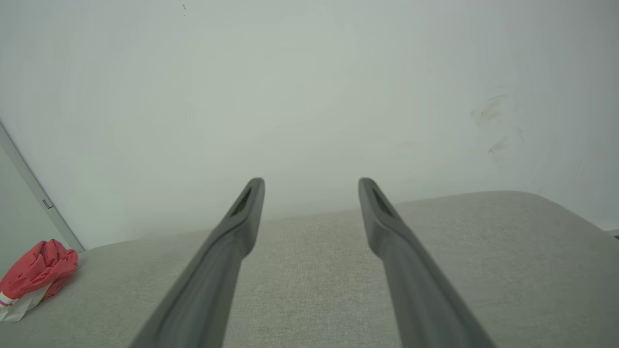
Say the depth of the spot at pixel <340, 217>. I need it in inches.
18.6

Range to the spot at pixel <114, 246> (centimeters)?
58.5

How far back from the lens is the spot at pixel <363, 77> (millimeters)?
549

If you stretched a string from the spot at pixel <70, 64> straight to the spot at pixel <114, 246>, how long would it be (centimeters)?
51.0

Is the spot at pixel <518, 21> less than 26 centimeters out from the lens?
No.

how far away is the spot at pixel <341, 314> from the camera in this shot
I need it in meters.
0.267

